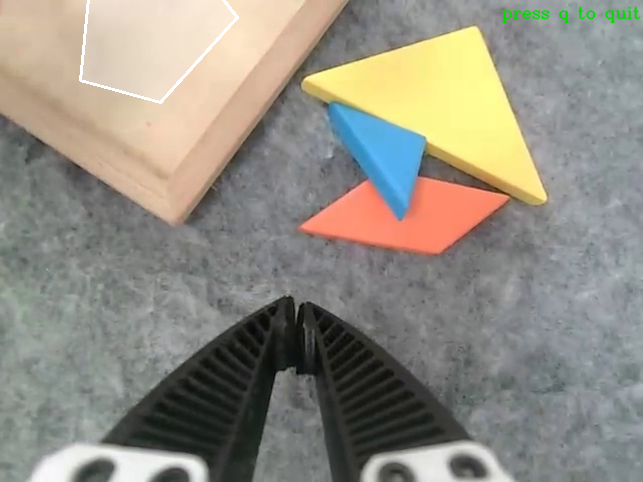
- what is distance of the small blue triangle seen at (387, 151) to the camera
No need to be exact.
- 15 centimeters.
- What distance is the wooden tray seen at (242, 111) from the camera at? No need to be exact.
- 15 centimeters.
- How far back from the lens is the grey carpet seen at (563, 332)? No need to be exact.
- 17 centimeters.
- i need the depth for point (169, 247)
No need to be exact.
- 15 centimeters.
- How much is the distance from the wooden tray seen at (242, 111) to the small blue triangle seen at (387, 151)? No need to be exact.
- 5 centimeters.
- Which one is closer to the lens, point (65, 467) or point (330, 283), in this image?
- Point (65, 467).
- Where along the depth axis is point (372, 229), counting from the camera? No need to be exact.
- 15 centimeters.
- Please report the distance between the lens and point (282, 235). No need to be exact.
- 15 centimeters.
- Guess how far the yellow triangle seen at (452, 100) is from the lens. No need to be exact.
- 16 centimeters.
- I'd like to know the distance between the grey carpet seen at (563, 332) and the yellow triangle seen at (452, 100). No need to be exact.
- 9 centimeters.
